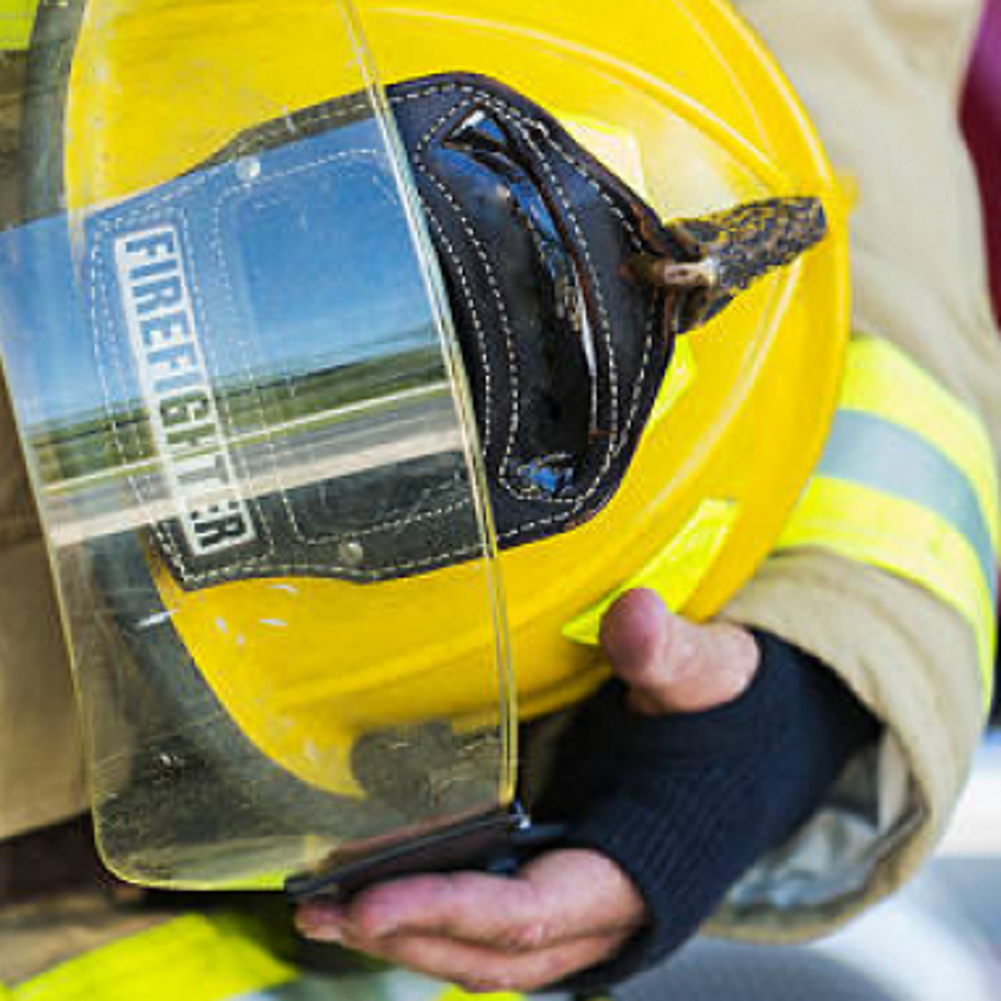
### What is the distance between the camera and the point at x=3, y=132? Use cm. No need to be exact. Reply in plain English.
Estimated at 99 cm.

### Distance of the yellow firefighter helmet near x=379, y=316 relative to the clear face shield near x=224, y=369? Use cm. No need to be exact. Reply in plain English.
4 cm

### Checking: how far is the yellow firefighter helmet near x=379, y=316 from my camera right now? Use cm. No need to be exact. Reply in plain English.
Close to 96 cm.

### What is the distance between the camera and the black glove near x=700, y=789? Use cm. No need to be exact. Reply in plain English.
110 cm, roughly.

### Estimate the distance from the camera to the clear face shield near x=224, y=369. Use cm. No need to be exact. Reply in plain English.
97 cm or so.

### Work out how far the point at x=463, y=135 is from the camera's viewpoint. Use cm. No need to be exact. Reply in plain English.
Close to 100 cm.

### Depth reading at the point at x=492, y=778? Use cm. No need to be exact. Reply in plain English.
Roughly 102 cm from the viewpoint.

